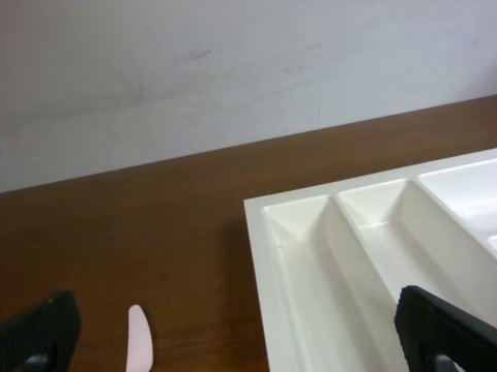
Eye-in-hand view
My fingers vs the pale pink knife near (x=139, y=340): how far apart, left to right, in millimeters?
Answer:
Around 88 millimeters to the left.
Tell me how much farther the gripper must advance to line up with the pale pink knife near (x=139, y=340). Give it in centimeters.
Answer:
13.2 centimeters forward.
